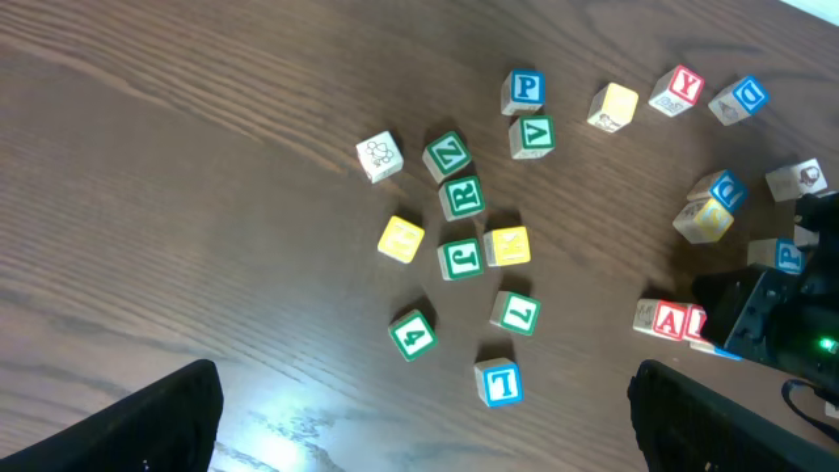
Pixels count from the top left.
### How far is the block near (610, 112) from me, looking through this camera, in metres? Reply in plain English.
The block near (610, 112) appears at a camera distance of 0.385 m.

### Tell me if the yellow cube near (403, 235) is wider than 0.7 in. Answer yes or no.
yes

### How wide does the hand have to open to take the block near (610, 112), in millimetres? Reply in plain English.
Width-wise, the block near (610, 112) comes in at 38 mm.

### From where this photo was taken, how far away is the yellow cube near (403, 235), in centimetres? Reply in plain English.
Looking through the camera, the yellow cube near (403, 235) is about 35.1 cm away.

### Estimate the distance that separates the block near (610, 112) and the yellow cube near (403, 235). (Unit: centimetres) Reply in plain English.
The distance from the block near (610, 112) to the yellow cube near (403, 235) is 22.0 cm.

